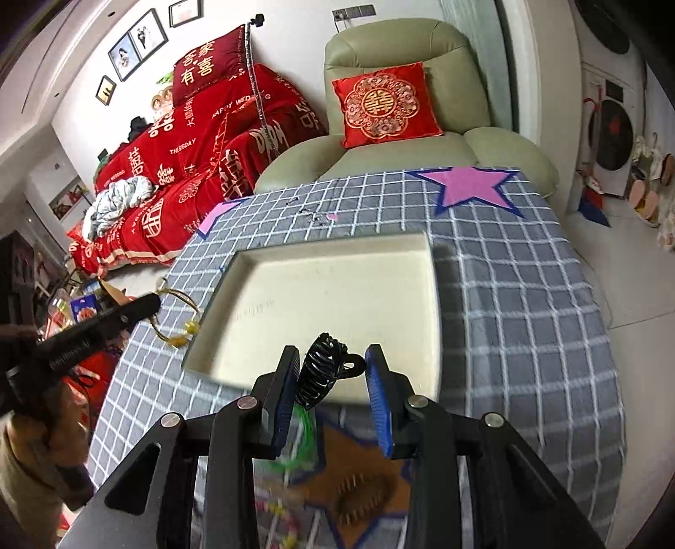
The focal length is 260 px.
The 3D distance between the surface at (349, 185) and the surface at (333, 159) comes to 475 millimetres.
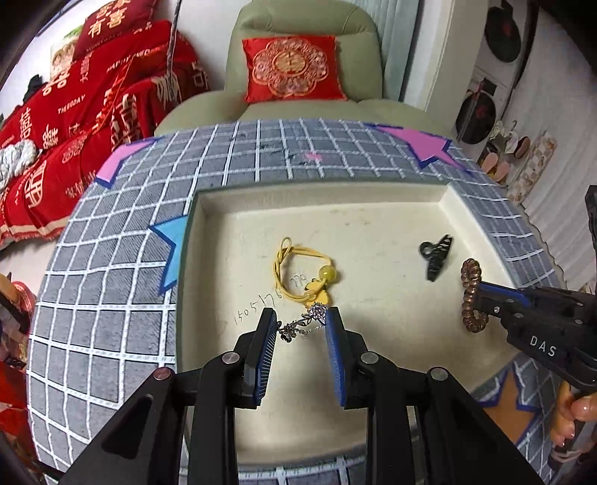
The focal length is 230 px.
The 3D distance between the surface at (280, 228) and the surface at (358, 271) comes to 79 millimetres.
